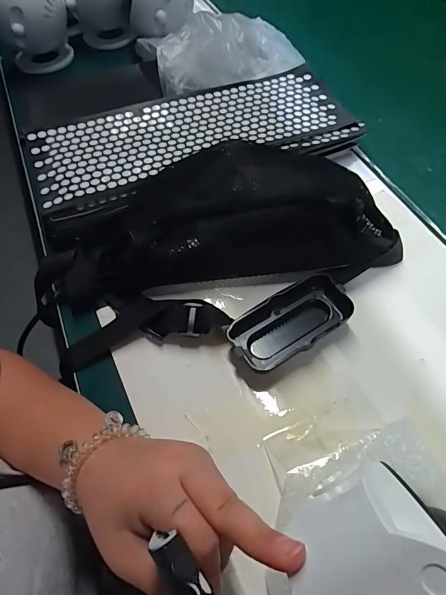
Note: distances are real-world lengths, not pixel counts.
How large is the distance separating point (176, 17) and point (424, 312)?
20.93 inches

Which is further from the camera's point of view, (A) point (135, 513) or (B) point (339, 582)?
(A) point (135, 513)

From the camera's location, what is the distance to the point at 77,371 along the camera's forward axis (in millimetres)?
329

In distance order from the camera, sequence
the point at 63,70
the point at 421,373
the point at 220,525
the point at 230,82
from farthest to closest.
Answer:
the point at 63,70, the point at 230,82, the point at 421,373, the point at 220,525

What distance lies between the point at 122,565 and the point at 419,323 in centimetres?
29.8

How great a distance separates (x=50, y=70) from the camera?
0.608 metres

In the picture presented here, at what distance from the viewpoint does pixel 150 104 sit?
1.486ft

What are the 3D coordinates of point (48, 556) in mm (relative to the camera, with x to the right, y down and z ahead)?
(-113, 168, 240)

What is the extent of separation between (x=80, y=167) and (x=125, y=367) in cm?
23.2

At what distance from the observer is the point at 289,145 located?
417mm

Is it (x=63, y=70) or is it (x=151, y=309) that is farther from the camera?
(x=63, y=70)

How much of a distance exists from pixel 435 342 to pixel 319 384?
0.115 m

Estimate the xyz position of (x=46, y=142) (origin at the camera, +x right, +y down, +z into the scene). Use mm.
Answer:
(-204, -179, 427)

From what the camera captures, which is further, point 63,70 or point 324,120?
point 63,70

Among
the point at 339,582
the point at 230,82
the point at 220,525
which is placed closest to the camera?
the point at 339,582

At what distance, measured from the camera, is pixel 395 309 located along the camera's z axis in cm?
34.5

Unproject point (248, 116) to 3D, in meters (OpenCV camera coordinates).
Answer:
(0.031, -0.220, 0.450)

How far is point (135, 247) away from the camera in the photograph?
1.110 feet

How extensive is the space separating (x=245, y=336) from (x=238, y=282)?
6.1 cm

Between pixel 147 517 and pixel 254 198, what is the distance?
249mm

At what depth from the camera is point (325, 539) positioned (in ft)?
0.518

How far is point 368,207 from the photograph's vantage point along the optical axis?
37.2cm

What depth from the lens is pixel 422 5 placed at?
846mm
